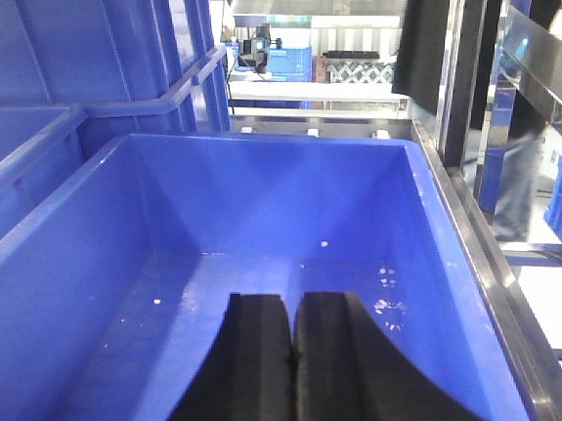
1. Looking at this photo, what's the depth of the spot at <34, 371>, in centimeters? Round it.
Around 40 cm.
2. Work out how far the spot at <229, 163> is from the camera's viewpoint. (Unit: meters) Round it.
Around 0.58 m.
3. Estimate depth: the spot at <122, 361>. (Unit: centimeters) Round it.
Around 49 cm.
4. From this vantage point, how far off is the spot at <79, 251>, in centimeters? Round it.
Around 46 cm.
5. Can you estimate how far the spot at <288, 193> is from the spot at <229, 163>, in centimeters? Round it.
Around 8 cm.
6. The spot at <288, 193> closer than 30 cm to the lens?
Nope.
